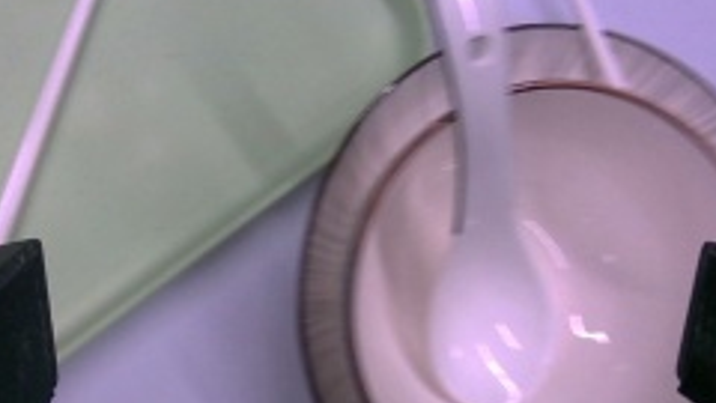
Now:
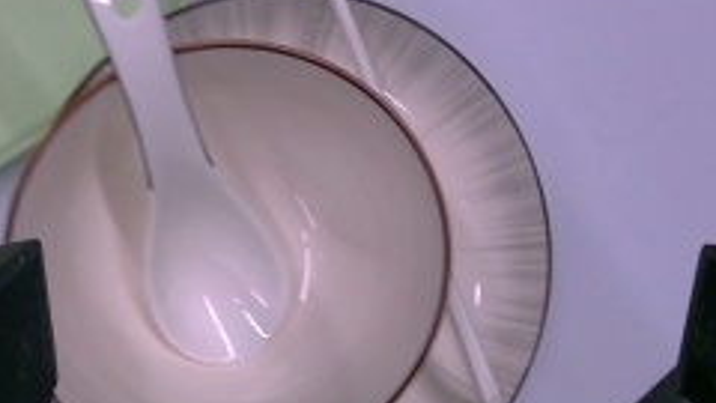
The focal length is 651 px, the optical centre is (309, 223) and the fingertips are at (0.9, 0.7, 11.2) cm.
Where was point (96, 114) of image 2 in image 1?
[422, 158]
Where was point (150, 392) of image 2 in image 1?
out of view
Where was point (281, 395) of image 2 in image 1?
out of view
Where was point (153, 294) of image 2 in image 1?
[436, 340]
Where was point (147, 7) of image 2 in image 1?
[497, 47]
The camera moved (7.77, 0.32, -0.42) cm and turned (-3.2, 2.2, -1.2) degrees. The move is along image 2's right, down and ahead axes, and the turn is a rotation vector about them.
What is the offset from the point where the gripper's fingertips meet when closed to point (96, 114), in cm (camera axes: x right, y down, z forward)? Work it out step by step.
Match in image 1: (422, 158)
Lens distortion: small
Corrected for the turn = (422, 158) rotated by (3.2, -2.2, 1.2) degrees = (399, 124)
Shift in x = 399 − 96 = 303 px
Pixels from centre = 399 − 309 = 90 px
Depth = (focal length × move right − pixels from centre × move ahead) / shift = (651 × 7.77 − 90 × (-0.42)) / 303 = (5058.27 − (-37.8)) / 303 = 5096.07 / 303 = 16.8 cm
Right of the camera = (x − centre x) × depth / focal length = (96 − 309) × 16.8 / 651 = -5.5 cm
Down from the camera = (y − centre y) × depth / focal length = (114 − 223) × 16.8 / 651 = -2.8 cm
From the fingertips = (right, down, depth) − fingertips = (-5.5, -2.8, 16.8) − (0.9, 0.7, 11.2) = (-6.4, -3.5, 5.6) cm
Between the fingers? no
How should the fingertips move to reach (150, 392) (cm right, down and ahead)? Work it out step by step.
Match in image 1: out of view, so can't triangulate
Depth by eye ≈ 20.2 cm
Right of the camera = (x − centre x) × depth / focal length = (150 − 309) × 20.2 / 651 = -4.9 cm
Down from the camera = (y − centre y) × depth / focal length = (392 − 223) × 20.2 / 651 = 5.2 cm
From the fingertips = (right, down, depth) − fingertips = (-4.9, 5.2, 20.2) − (0.9, 0.7, 11.2) = (-5.8, 4.5, 9.0) cm
Between the fingers? no
